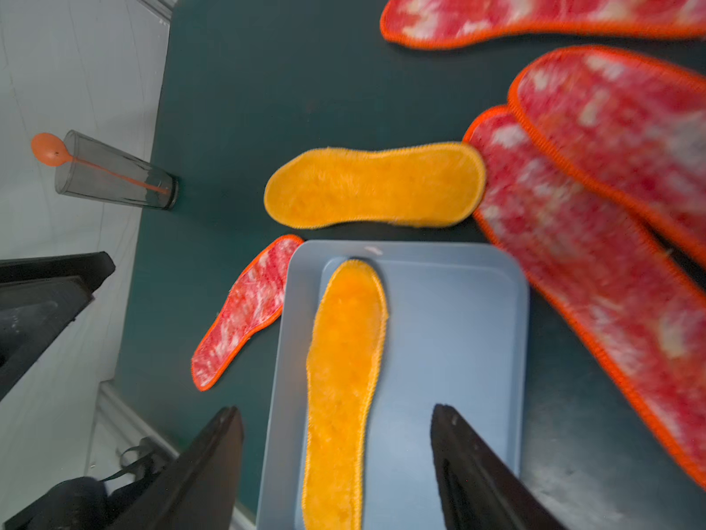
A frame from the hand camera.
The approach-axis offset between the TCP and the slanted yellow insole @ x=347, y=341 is 13.7 cm.
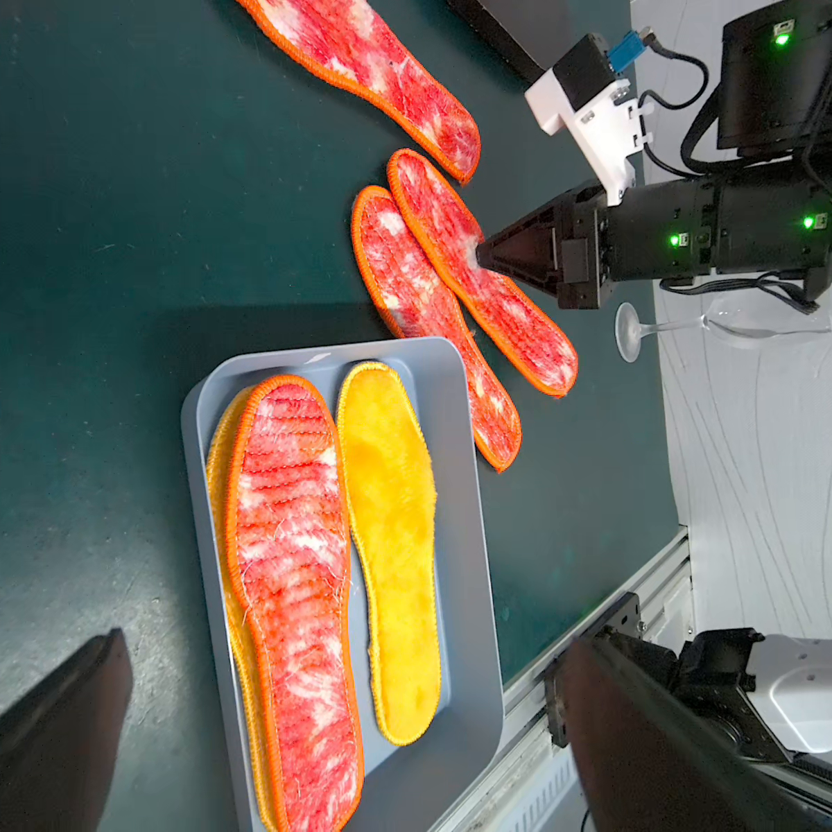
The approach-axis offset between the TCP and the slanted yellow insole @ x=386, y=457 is 18.9 cm.
